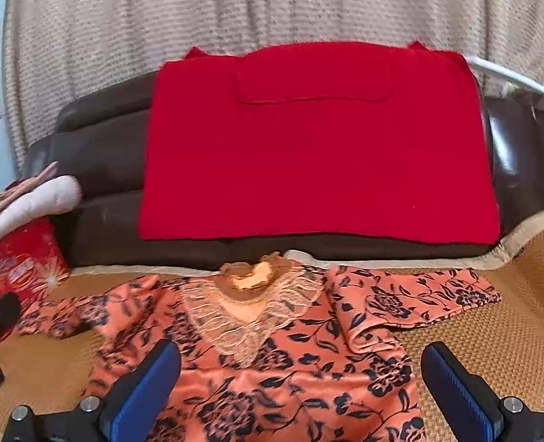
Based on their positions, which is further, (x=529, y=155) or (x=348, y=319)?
(x=529, y=155)

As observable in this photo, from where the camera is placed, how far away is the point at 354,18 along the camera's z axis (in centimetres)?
76.5

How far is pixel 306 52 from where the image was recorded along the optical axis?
0.682m

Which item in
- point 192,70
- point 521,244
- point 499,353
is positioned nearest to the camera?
point 499,353

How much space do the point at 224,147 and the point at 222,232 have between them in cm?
22.1

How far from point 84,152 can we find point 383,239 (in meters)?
0.983

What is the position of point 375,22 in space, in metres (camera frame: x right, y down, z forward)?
(0.326, -0.689, 0.760)

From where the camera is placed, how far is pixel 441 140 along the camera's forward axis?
0.626 m

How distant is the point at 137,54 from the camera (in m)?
0.865

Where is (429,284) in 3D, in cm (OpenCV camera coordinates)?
(31.9, 12.4, 51.0)

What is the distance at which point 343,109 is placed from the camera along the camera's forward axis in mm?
670

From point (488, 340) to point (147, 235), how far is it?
80.8 centimetres

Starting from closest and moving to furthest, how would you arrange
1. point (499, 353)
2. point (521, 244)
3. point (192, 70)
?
point (499, 353) < point (521, 244) < point (192, 70)

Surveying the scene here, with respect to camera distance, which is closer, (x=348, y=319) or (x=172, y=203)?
(x=348, y=319)

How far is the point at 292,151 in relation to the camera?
0.697 m

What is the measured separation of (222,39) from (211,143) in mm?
423

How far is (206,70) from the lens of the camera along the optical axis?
744 mm

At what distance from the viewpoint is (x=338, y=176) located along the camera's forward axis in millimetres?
675

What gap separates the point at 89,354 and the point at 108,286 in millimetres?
255

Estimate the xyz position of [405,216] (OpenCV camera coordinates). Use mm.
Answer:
(322, -15, 642)

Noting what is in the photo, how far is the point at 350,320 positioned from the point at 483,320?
26.1cm

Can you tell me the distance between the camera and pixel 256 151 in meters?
0.715
